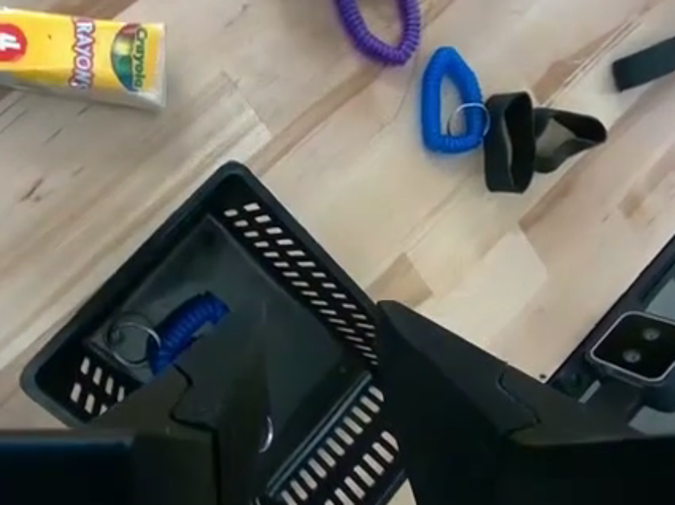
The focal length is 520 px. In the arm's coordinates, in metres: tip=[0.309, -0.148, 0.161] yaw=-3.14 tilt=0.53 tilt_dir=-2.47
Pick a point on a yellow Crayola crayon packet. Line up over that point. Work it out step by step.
Yellow Crayola crayon packet: at (92, 57)
Going straight down, the gripper lands at: (162, 267)
Gap right in the image ≈ -0.033 m
Gap up in the image ≈ 0.088 m
Image right, in the arm's axes = (cos(yaw), sin(yaw)) = (cos(-3.14), sin(-3.14)) = (-1.000, -0.002)
Image up, in the arm's axes = (-sin(yaw), cos(yaw)) = (0.002, -1.000)
Move = gap right × image right + gap up × image up = -0.033 × (-1.000, -0.002) + 0.088 × (0.002, -1.000) = (0.033, -0.088) m
Goal = tip + move = (0.309, -0.148) + (0.033, -0.088) = (0.342, -0.236) m
Length of the move = √(0.033² + (-0.088)²) = 0.094 m
Lined up before the move (within 0.02 m)? 0.094 ≥ 0.02, so no
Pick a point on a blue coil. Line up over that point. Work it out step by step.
Blue coil: at (448, 65)
Going straight down, the gripper lands at: (162, 267)
Gap right in the image ≈ 0.152 m
Gap up in the image ≈ 0.107 m
Image right, in the arm's axes = (cos(yaw), sin(yaw)) = (cos(-3.14), sin(-3.14)) = (-1.000, -0.002)
Image up, in the arm's axes = (-sin(yaw), cos(yaw)) = (0.002, -1.000)
Move = gap right × image right + gap up × image up = 0.152 × (-1.000, -0.002) + 0.107 × (0.002, -1.000) = (-0.152, -0.107) m
Goal = tip + move = (0.309, -0.148) + (-0.152, -0.107) = (0.157, -0.255) m
Length of the move = √((-0.152)² + (-0.107)²) = 0.186 m
Lined up before the move (within 0.02 m)? 0.186 ≥ 0.02, so no
